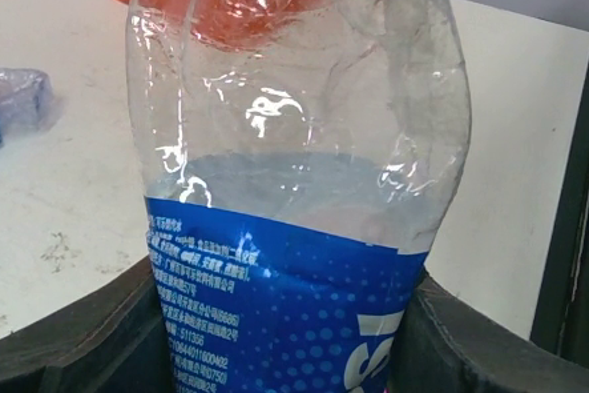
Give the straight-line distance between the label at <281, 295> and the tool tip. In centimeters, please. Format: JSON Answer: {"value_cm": 5.3}
